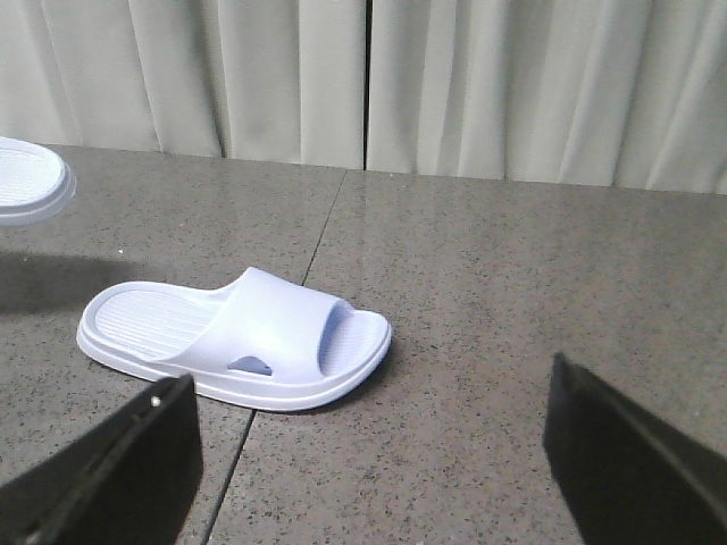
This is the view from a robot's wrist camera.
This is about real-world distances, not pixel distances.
The distance of the spot at column 544, row 34 from the spot at column 326, row 376 is about 513 mm.
The distance separating the spot at column 699, row 179 and the spot at column 557, row 348 is roughly 428 mm.
Seen from the camera, the spot at column 284, row 291 lies at a depth of 430 mm.
The spot at column 517, row 56 has a depth from the camera of 686 mm.
From the spot at column 517, row 56 to the spot at column 284, row 291 it is 449 mm.
Relative to the spot at column 326, row 376, the spot at column 557, row 348 is further back by 72 mm.
From the lens, the spot at column 544, row 34 is about 675 mm away.
The z-distance from the camera to the spot at column 699, row 179 is 736 mm.
